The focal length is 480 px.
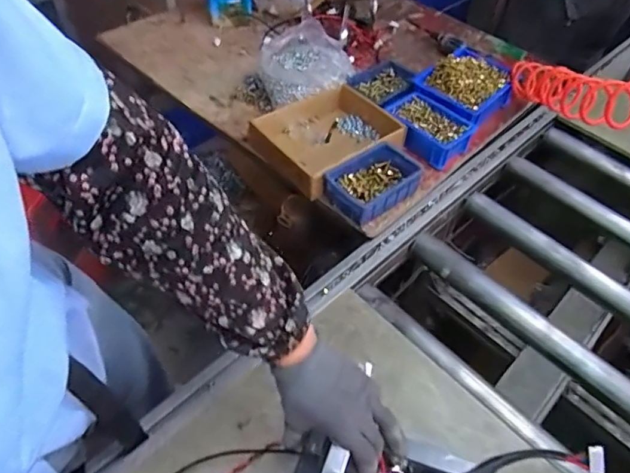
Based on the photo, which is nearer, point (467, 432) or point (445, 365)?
point (467, 432)

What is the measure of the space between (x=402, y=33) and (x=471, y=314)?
694 millimetres

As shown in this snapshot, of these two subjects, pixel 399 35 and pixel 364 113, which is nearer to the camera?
pixel 364 113

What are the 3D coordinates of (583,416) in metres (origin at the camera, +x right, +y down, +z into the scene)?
(0.506, 0.336, 0.892)

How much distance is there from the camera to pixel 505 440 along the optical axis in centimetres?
57.3

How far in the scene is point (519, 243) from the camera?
83.3 cm

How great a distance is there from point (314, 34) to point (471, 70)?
1.065 feet

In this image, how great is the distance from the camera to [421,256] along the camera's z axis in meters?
0.806

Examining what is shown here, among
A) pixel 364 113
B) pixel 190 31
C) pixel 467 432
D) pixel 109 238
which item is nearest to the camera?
pixel 109 238

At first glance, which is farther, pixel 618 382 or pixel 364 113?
pixel 364 113

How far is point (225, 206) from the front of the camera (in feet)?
1.345

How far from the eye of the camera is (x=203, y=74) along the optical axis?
3.292 ft

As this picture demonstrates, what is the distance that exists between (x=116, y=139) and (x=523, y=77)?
82.3 centimetres

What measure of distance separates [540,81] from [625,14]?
50.6 centimetres

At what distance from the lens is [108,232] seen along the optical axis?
37.9cm

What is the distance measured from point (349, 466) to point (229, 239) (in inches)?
9.95

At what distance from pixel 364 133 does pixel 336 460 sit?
598mm

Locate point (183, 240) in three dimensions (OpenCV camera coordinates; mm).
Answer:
(-103, 2, 390)

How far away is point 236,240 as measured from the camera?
41.6cm

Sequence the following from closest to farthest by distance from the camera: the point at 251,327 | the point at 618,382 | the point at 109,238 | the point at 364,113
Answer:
the point at 109,238, the point at 251,327, the point at 618,382, the point at 364,113

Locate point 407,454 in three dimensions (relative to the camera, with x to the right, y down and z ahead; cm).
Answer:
(9.7, 22.2, 50.3)

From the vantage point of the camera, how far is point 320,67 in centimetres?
85.8

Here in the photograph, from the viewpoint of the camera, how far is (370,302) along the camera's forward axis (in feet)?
2.317
